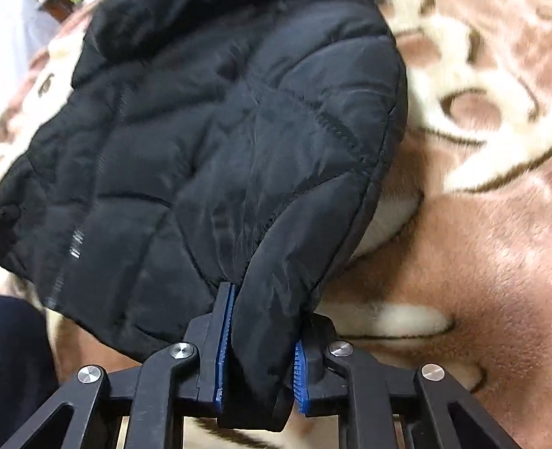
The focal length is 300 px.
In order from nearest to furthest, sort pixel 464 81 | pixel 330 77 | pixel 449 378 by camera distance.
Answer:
pixel 449 378, pixel 330 77, pixel 464 81

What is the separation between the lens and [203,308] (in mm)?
151

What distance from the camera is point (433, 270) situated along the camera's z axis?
0.458ft

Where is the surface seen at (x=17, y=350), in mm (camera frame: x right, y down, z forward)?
(-262, 132, 208)

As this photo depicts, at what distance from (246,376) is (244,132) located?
0.454 ft

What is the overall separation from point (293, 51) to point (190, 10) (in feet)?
0.520

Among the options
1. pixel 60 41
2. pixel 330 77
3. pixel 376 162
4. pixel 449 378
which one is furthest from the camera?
pixel 60 41

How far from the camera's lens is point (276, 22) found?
21.2 cm

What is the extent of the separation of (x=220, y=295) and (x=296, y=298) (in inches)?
1.17

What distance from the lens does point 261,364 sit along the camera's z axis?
88mm

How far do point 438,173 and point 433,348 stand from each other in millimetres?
95

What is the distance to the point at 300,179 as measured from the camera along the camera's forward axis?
0.114 m

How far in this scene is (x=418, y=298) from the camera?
0.453 feet

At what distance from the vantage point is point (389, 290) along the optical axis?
5.75 inches

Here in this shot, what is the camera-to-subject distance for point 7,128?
572 mm

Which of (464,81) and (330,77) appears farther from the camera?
(464,81)

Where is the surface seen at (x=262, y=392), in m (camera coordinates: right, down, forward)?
(-0.004, 0.054, 0.087)

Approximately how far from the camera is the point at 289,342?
88 millimetres

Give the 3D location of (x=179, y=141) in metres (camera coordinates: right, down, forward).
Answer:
(-0.068, -0.058, 0.202)

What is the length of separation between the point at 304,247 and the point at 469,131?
0.470ft

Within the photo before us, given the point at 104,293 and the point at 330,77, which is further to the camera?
the point at 104,293

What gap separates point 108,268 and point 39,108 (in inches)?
26.08

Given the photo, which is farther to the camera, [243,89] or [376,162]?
[243,89]
